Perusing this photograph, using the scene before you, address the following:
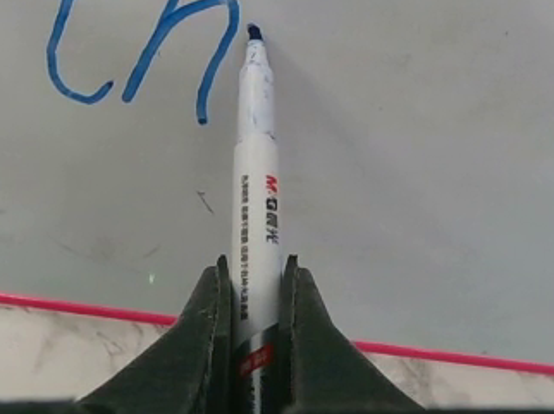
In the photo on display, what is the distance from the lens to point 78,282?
0.23 meters

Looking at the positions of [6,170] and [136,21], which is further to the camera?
[6,170]

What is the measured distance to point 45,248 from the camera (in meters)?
0.22

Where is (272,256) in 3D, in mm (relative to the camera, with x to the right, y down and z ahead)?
(-1, 10, 131)

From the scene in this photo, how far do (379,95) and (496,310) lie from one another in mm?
102

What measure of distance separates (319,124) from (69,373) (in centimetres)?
17.0

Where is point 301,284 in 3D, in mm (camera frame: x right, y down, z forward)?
(5, 14, 126)

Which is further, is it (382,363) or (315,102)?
(382,363)

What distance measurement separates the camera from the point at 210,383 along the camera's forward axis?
82mm

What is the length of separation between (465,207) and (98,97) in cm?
10.6

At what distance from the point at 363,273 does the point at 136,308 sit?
0.08 meters

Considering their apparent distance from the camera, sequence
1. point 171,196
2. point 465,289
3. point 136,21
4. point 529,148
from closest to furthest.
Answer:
point 136,21 < point 529,148 < point 171,196 < point 465,289

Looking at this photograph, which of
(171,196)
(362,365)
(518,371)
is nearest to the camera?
(362,365)

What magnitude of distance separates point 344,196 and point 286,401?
0.12m

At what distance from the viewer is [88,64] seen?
166mm

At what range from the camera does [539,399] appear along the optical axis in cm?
27.6

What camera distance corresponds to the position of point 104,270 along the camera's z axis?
22.8 centimetres

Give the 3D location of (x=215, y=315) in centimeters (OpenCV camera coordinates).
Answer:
(-1.0, 1.7, 10.8)

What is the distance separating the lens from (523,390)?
27.6cm

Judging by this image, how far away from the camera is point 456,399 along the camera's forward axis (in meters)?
0.28

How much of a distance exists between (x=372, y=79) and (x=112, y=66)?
0.06 metres

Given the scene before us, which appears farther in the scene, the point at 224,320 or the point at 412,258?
the point at 412,258

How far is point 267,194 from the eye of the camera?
13.7 cm
